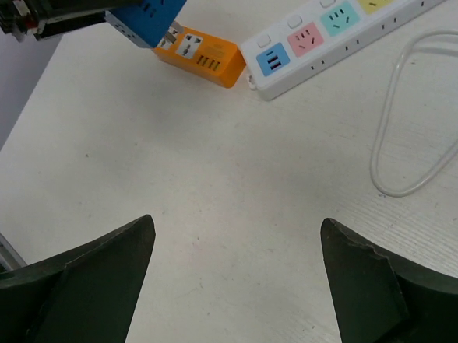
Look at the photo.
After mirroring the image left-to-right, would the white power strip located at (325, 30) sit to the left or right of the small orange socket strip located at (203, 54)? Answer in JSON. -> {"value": "left"}
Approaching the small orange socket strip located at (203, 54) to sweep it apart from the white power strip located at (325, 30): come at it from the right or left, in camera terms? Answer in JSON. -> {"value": "right"}
